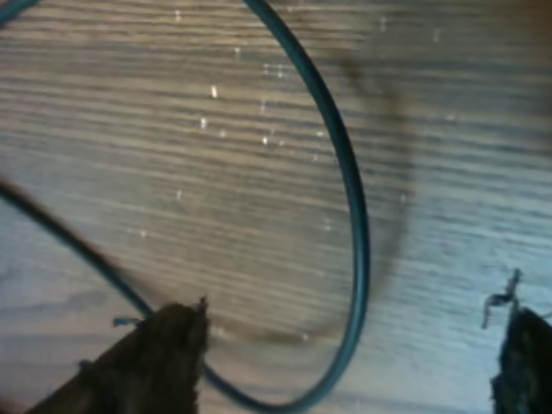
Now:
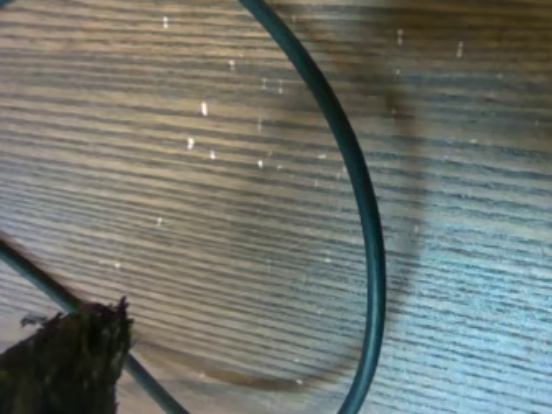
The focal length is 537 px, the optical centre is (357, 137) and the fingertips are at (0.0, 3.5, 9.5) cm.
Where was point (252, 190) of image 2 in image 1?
[258, 165]
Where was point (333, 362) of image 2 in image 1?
[334, 318]
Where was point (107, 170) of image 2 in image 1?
[132, 148]
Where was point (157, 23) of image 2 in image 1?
[170, 16]
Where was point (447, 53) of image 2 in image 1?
[425, 39]
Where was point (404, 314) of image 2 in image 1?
[396, 275]
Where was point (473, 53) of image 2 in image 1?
[449, 38]
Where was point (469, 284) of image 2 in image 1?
[452, 247]
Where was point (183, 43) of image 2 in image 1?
[194, 33]
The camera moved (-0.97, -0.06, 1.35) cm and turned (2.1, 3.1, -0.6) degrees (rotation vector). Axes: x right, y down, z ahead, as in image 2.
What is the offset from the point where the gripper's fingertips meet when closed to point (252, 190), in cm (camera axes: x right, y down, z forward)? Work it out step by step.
In image 1: (258, 165)
Lens distortion: small
Corrected for the turn = (258, 165) rotated by (-2.1, -3.1, 0.6) degrees = (227, 184)
Parallax in x = 227 - 252 = -25 px
Pixels from centre = 227 - 357 = -130 px
Depth = (focal length * move right - pixels from centre * move ahead) / parallax = (537 * (-0.97) - (-130) * 1.35) / (-25) = (-520.89 - (-175.5)) / (-25) = -345.39 / (-25) = 13.8 cm
Right of the camera = (x - centre x) * depth / focal length = (252 - 357) * 13.8 / 537 = -2.7 cm
Down from the camera = (y - centre y) * depth / focal length = (190 - 137) * 13.8 / 537 = 1.4 cm
From the fingertips = (right, down, depth) - fingertips = (-2.7, 1.4, 13.8) - (0.0, 3.5, 9.5) = (-2.7, -2.1, 4.3) cm
Between the fingers? no
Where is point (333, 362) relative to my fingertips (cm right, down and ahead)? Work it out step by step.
In image 1: (334, 318)
Lens distortion: small
Corrected for the turn = (334, 318) rotated by (-2.1, -3.1, 0.6) degrees = (302, 341)
Parallax in x = 302 - 333 = -31 px
Pixels from centre = 302 - 357 = -55 px
Depth = (focal length * move right - pixels from centre * move ahead) / parallax = (537 * (-0.97) - (-55) * 1.35) / (-31) = (-520.89 - (-74.25)) / (-31) = -446.64 / (-31) = 14.4 cm
Right of the camera = (x - centre x) * depth / focal length = (333 - 357) * 14.4 / 537 = -0.6 cm
Down from the camera = (y - centre y) * depth / focal length = (362 - 137) * 14.4 / 537 = 6.0 cm
From the fingertips = (right, down, depth) - fingertips = (-0.6, 6.0, 14.4) - (0.0, 3.5, 9.5) = (-0.6, 2.5, 4.9) cm
Between the fingers? no
